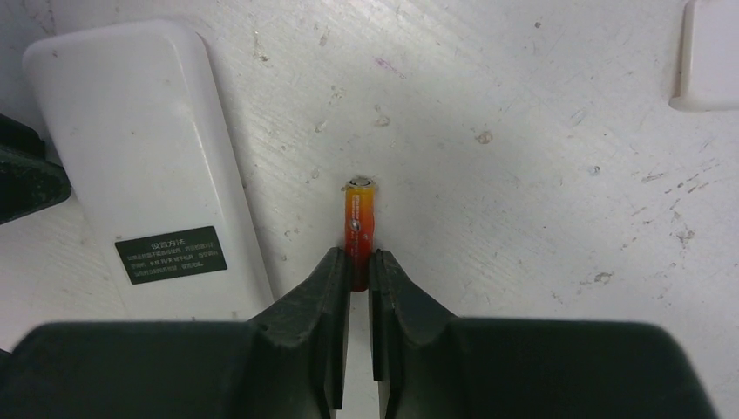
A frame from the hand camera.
Next: overall length of the reddish battery at 361,209. Round it.
Answer:
Roughly 0.04 m.
Measure the width of the reddish battery at 361,209 from the image. Round it.
Answer:
Roughly 0.01 m.
What's the z-distance of the small loose white chip at 710,52 from the camera? Round it.
Answer:
Roughly 0.12 m.
How much is the distance from the small loose white chip at 710,52 to the reddish battery at 361,209? Round it.
Answer:
Roughly 0.12 m.
Can you tell how far the reddish battery at 361,209 is from the camera? Round it.
Answer:
Roughly 0.14 m.
